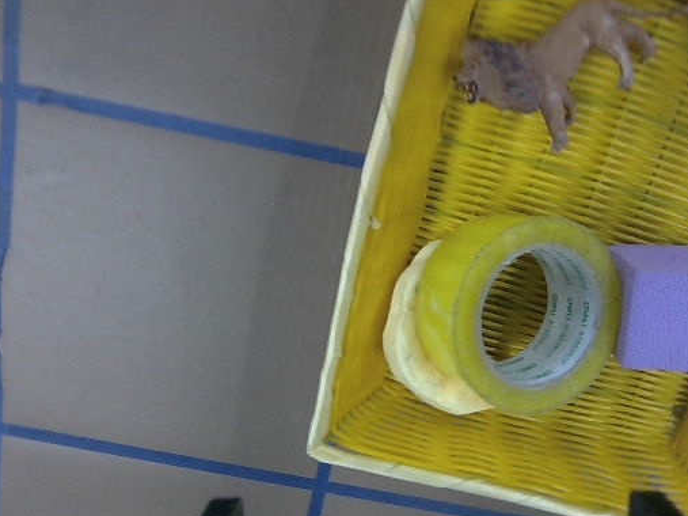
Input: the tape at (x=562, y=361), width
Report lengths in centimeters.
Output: Maybe 12.7 cm.
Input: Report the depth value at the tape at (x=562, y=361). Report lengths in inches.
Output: The depth is 14.4 in.
